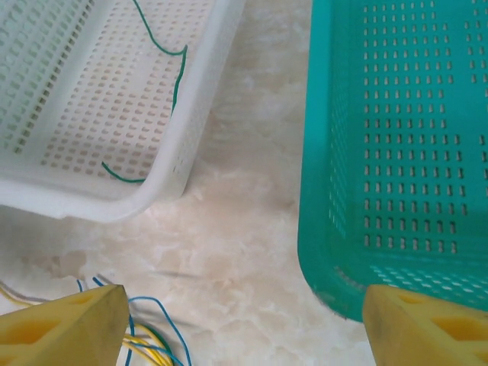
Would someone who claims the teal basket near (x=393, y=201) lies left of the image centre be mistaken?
yes
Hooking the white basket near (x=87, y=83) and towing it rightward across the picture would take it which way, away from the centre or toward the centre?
toward the centre
